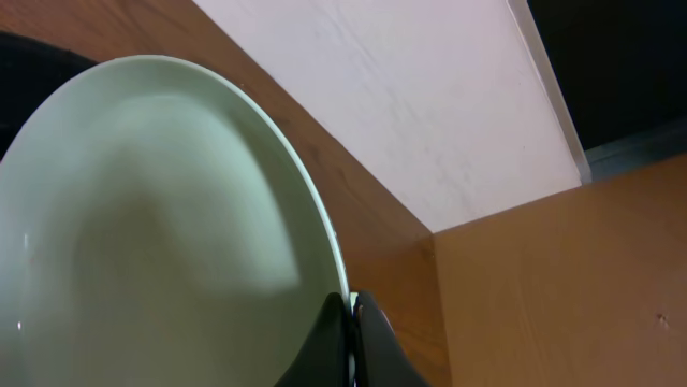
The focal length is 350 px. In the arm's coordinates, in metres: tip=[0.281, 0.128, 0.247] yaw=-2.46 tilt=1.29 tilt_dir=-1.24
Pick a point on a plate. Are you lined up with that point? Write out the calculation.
Plate: pixel (173, 270)
Where the gripper would land, going straight down: (163, 368)
Offset right in the picture ≈ -0.017 m (measured in the arm's xy plane; from this camera angle, the point appears right of the landing spot)
Offset up in the picture ≈ 0.032 m
Picture right, in the arm's axes = (cos(yaw), sin(yaw)) = (cos(-2.46), sin(-2.46)) = (-0.777, -0.630)
Picture up, in the arm's axes = (-sin(yaw), cos(yaw)) = (0.630, -0.777)
Move = offset right × picture right + offset up × picture up = -0.017 × (-0.777, -0.630) + 0.032 × (0.630, -0.777) = (0.033, -0.014) m
Target = tip + move = (0.281, 0.128) + (0.033, -0.014) = (0.314, 0.114) m
Length of the move = √(0.033² + (-0.014)²) = 0.036 m
Lined up (within 0.02 m)? 0.036 ≥ 0.02, so no
